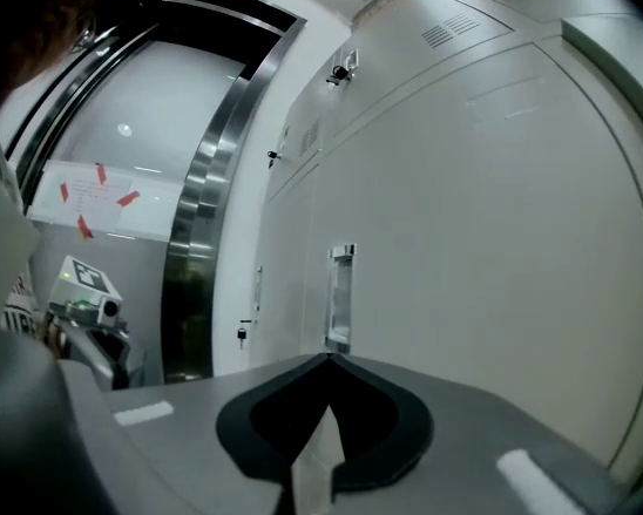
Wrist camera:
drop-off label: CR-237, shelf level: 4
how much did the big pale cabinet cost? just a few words can't tell from the photo
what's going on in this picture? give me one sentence a wide-angle view from a gripper shows large pale panels with keys hanging from their locks, next to a metal-framed door with a paper stuck up by red tape and part of a person at the left edge.
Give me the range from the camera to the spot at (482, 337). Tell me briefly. I'd say 7.0 centimeters.
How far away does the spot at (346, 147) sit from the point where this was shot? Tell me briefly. The camera is 20.9 centimeters from the spot at (346, 147).
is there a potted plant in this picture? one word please no
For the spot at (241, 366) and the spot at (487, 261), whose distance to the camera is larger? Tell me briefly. the spot at (241, 366)
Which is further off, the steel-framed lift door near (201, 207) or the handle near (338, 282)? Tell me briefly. The more distant is the steel-framed lift door.
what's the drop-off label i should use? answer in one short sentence the drop-off label is CR-237.
